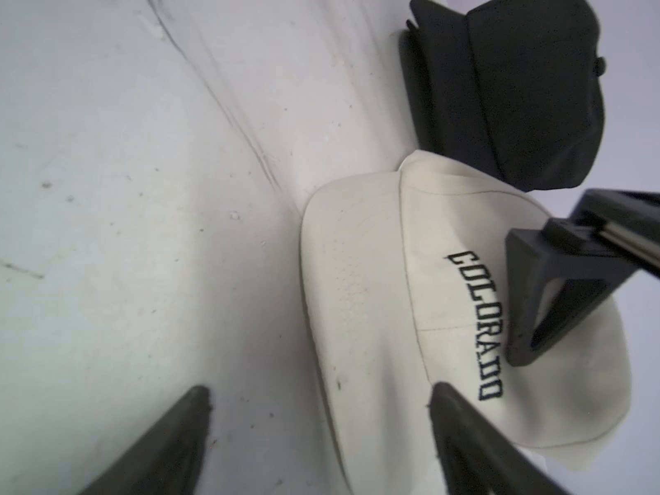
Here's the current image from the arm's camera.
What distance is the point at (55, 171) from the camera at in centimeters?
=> 7.9 cm
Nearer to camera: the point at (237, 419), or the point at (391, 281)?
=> The point at (237, 419)
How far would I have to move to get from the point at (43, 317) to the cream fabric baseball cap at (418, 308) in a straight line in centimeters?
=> 16.2 cm
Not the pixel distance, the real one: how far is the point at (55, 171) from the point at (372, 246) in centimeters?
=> 13.7 cm
